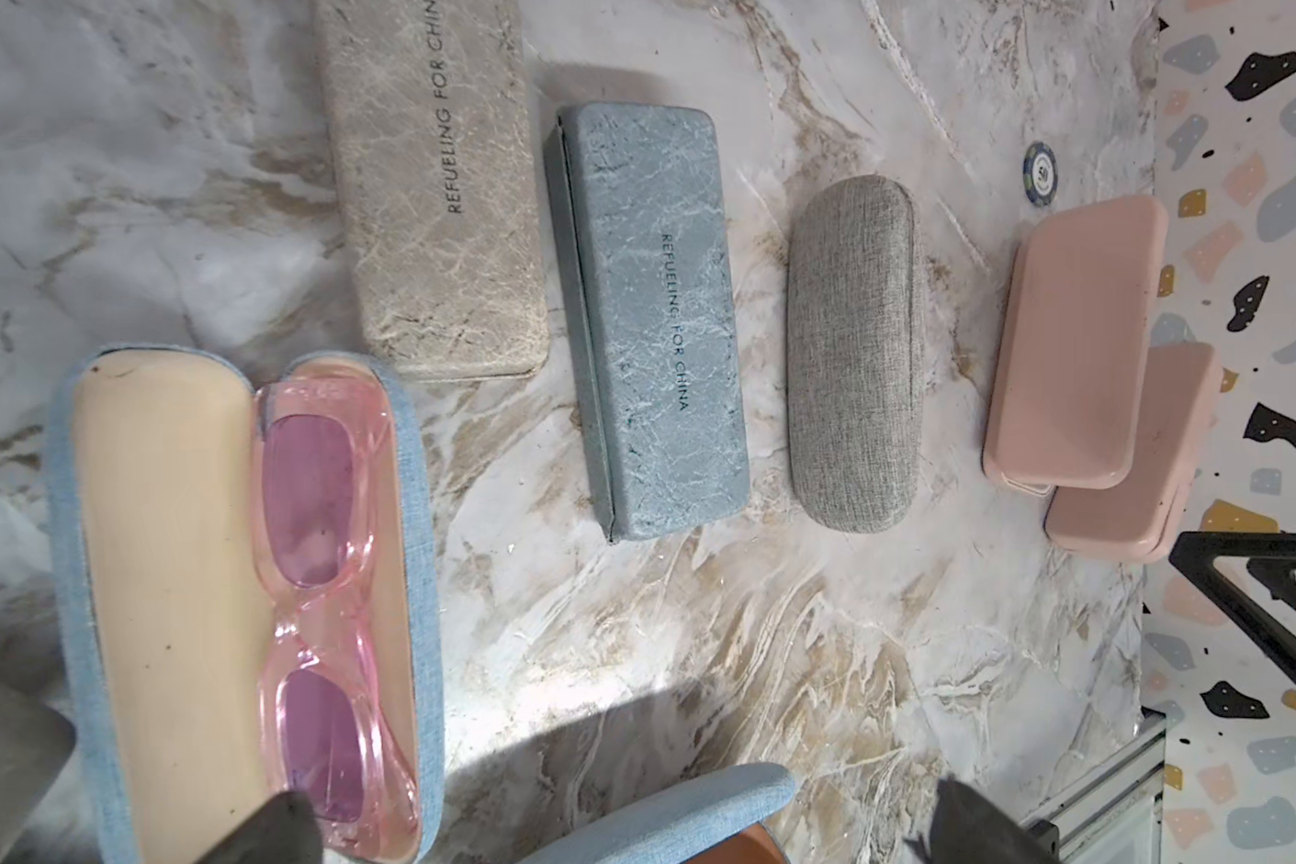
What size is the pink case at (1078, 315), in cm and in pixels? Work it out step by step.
True size ~ 15.9 cm
Edges: (1053, 485), (1095, 204)
Apparent size = sqrt((1095 - 1053)**2 + (485 - 204)**2) = 284 px
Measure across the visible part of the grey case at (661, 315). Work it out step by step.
True size ~ 7.0 cm
Edges: (569, 327), (733, 307)
Apparent size = sqrt((733 - 569)**2 + (327 - 307)**2) = 165 px
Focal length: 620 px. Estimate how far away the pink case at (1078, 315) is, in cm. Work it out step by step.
Distance from the camera = focal length * true size / apparent size = 620 * 15.9 / 284 = 34.7 cm
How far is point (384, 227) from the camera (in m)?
0.196
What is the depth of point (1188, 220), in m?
0.538
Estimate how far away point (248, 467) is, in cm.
20.1
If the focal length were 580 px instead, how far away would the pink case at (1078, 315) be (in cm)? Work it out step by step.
Distance from the camera = focal length * true size / apparent size = 580 * 15.9 / 284 = 32.5 cm
